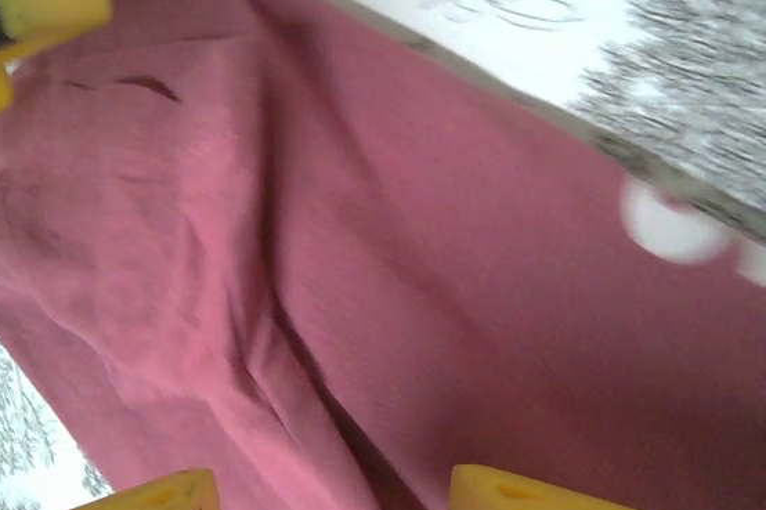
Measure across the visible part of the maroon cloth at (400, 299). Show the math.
Physical size ~ 13.7 cm
Edges: (224, 506), (548, 127)
Size in pixels = sqrt((548 - 224)**2 + (506 - 127)**2) = 499 px
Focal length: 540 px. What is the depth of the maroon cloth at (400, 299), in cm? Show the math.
Depth = focal length * physical size / size in pixels = 540 * 13.7 / 499 = 14.8 cm
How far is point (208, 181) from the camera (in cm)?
12.9
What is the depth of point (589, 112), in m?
0.13
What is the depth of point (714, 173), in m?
0.11
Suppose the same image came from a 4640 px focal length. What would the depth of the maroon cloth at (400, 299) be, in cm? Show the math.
Depth = focal length * physical size / size in pixels = 4640 * 13.7 / 499 = 127.4 cm
